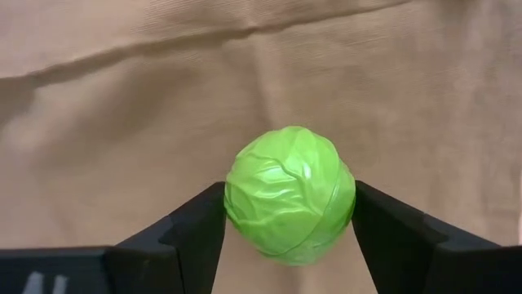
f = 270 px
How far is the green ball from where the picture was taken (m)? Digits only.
0.087
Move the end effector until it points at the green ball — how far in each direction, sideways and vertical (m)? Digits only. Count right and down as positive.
(-0.002, -0.013)
